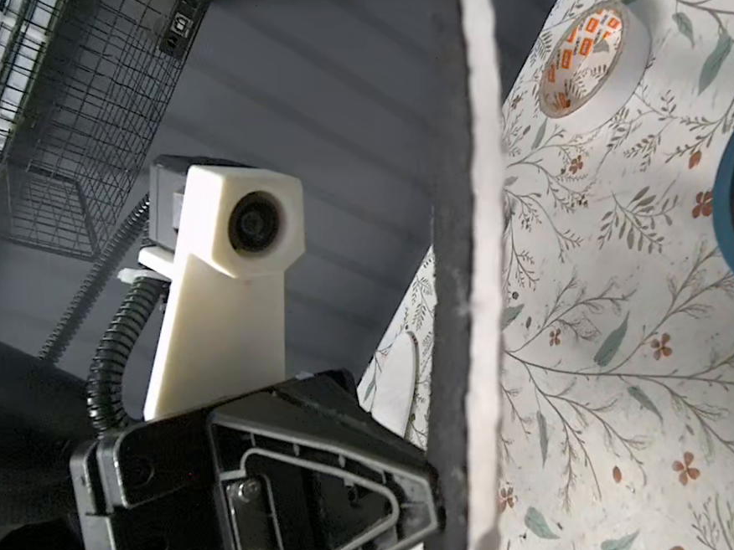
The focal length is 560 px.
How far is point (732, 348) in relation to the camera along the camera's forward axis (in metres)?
0.24

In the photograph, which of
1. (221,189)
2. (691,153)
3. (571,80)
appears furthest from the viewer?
(571,80)

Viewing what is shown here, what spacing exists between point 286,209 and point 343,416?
0.217 ft

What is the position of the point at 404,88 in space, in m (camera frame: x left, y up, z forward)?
(-0.043, 0.182, 0.598)

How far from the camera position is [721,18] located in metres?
0.32

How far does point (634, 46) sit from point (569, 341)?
0.641 ft

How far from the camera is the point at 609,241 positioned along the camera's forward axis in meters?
0.34

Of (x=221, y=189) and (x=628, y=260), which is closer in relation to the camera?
(x=221, y=189)

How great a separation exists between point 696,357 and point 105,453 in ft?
0.82

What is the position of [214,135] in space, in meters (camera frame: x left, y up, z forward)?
(0.139, 0.125, 0.588)

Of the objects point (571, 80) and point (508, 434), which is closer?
point (508, 434)

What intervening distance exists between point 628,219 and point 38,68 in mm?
481

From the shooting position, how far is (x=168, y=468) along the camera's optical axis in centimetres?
17.5

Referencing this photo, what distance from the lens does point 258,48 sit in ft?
1.86

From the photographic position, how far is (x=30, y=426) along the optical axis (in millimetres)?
229

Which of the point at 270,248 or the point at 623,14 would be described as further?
the point at 623,14

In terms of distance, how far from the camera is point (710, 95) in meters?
0.31

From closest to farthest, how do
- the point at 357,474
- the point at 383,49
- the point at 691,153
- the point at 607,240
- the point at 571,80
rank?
the point at 357,474
the point at 691,153
the point at 607,240
the point at 571,80
the point at 383,49

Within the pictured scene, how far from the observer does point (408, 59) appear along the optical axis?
58.8 centimetres

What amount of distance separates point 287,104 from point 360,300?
0.709 feet

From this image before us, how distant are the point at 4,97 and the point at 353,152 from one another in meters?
0.29

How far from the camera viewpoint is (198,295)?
0.613 feet

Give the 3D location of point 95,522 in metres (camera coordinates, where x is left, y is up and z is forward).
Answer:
(0.071, -0.063, 0.170)
